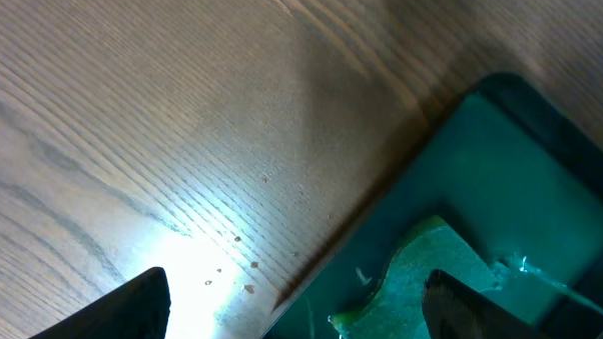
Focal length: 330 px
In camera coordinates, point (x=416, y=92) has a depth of 0.254 m.
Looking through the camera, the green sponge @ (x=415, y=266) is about 0.238 m away.
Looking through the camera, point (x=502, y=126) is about 0.256 m away.
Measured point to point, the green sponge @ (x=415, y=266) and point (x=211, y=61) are 0.216 m apart.
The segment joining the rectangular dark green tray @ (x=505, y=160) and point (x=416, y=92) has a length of 0.090 m.
